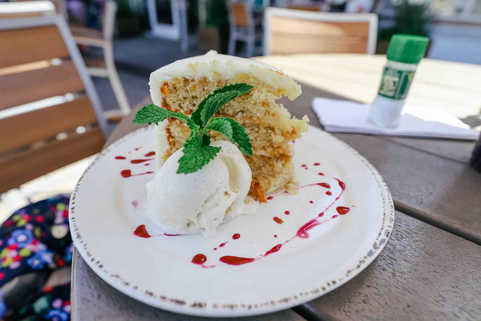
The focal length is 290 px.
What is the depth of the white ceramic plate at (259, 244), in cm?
19.7
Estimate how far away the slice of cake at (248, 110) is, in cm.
26.5
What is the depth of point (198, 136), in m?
0.226
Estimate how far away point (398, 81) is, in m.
0.336
